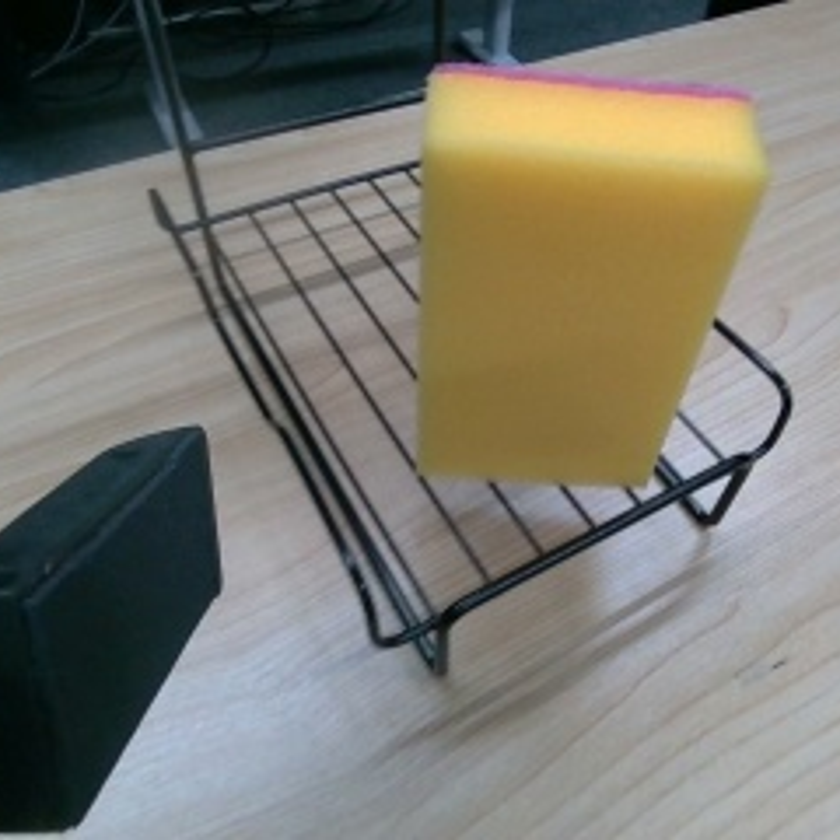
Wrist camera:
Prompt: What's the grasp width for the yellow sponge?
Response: ~0.066 metres

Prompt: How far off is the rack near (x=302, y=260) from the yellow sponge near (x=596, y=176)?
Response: ~0.214 metres

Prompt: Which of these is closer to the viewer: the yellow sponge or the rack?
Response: the yellow sponge

